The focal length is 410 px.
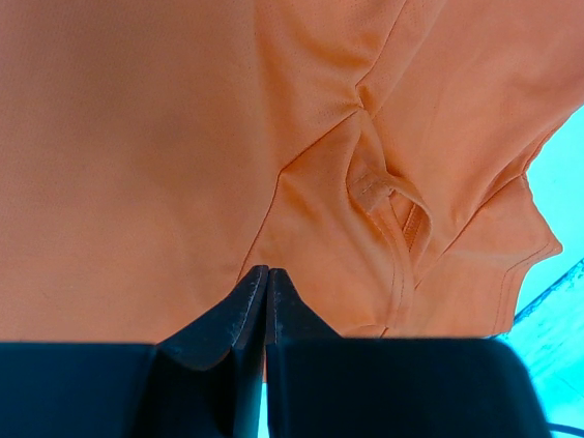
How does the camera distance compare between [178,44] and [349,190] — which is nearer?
[178,44]

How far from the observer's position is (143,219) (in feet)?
0.625

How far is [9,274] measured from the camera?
18.3 centimetres

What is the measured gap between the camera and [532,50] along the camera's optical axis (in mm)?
212

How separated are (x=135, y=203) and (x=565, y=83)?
0.790 feet

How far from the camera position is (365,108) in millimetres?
195

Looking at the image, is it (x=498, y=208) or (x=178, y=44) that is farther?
(x=498, y=208)

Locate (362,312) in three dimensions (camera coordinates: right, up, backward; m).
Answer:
(0.048, -0.064, -0.276)

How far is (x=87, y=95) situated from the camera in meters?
0.156

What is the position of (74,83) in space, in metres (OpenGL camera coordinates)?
(-0.083, 0.052, -0.152)

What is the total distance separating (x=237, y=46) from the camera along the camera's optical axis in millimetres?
164

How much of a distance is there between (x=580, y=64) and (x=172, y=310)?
0.868 feet

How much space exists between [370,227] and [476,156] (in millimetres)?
82

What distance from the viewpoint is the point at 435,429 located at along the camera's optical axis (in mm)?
30

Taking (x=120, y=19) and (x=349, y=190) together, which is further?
(x=349, y=190)

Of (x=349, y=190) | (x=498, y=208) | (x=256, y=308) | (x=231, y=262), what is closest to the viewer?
(x=256, y=308)

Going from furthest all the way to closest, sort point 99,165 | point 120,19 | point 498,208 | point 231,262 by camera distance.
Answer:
point 498,208, point 231,262, point 99,165, point 120,19

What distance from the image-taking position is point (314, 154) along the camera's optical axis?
0.194m

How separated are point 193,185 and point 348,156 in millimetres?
73

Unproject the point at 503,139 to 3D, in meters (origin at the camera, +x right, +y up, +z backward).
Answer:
(0.122, 0.046, -0.236)

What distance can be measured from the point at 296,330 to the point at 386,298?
198 mm

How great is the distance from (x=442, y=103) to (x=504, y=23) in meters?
0.045

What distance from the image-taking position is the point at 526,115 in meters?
0.233
